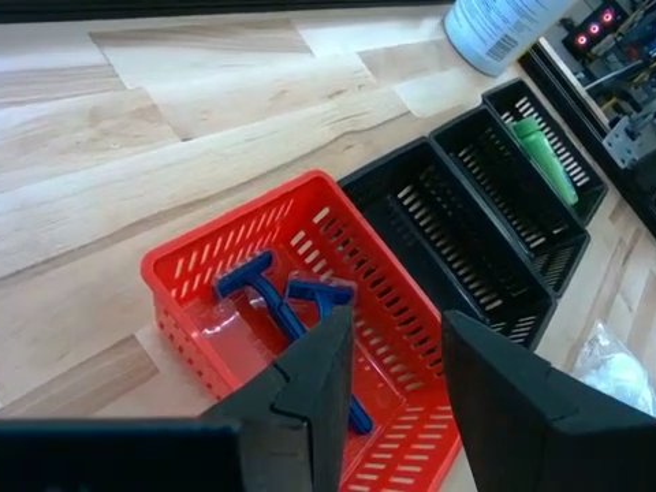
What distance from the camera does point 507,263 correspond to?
1.038ft

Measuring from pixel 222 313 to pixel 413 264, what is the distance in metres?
0.153

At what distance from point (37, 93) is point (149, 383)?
0.167 metres

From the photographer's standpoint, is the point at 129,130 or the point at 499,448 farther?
the point at 129,130

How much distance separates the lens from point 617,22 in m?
3.732

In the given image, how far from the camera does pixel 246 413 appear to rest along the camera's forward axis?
6.0 cm

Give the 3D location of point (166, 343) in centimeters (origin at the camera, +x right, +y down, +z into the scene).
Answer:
(-7.7, 4.7, 21.7)

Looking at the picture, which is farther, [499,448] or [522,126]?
[522,126]

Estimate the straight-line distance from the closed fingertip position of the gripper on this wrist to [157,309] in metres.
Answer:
0.127

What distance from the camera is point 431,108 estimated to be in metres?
0.450

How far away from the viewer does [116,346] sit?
0.207 m

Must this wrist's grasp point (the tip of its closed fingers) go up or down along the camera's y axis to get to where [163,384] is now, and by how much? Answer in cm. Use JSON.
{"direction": "down", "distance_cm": 4.4}

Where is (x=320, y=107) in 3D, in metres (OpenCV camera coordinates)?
(-0.005, -0.112, 0.360)

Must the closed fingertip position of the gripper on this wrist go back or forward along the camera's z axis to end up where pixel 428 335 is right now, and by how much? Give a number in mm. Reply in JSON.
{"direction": "forward", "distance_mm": 133}

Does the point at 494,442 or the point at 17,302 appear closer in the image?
the point at 494,442

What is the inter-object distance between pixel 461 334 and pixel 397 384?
186mm

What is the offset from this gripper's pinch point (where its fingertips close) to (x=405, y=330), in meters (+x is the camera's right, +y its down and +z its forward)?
(0.027, 0.027, 0.141)

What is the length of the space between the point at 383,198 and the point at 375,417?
0.161 metres

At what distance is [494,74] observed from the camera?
565 millimetres

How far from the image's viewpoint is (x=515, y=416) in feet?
0.210

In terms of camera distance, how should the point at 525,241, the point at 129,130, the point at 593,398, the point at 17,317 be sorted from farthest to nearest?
the point at 525,241, the point at 129,130, the point at 17,317, the point at 593,398

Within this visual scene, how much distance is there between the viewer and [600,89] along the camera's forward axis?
3.937 ft

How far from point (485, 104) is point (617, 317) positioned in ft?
0.891

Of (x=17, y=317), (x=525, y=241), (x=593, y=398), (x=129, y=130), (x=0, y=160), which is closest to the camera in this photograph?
(x=593, y=398)

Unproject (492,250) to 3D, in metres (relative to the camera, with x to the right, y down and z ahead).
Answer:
(0.122, 0.004, 0.319)

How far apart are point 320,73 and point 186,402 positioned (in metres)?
0.287

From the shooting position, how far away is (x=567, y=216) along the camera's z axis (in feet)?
1.254
